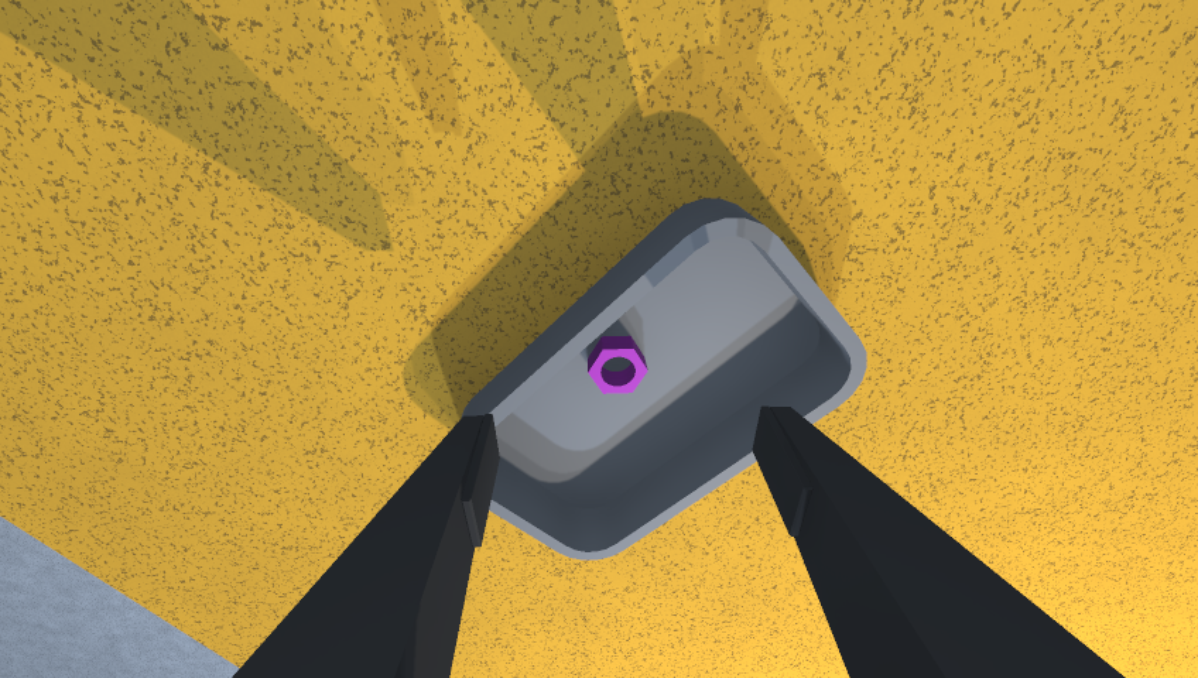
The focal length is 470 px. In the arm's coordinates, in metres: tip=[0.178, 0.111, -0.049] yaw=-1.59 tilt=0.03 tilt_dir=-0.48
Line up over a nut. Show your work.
Nut: pixel (616, 377)
Going straight down, the gripper lands at: (614, 348)
Error right in the image ≈ 0.001 m
Error up in the image ≈ -0.011 m
Image right, in the arm's axes = (cos(yaw), sin(yaw)) = (cos(-1.59), sin(-1.59)) = (-0.019, -1.000)
Image up, in the arm's axes = (-sin(yaw), cos(yaw)) = (1.000, -0.019)
Move = error right × image right + error up × image up = 0.001 × (-0.019, -1.000) + (-0.011) × (1.000, -0.019) = (-0.011, -0.001) m
Goal = tip + move = (0.178, 0.111) + (-0.011, -0.001) = (0.167, 0.110) m
Distance to move = √((-0.011)² + (-0.001)²) = 0.011 m
Already lined up (within 0.02 m)? 0.011 < 0.02, so yes
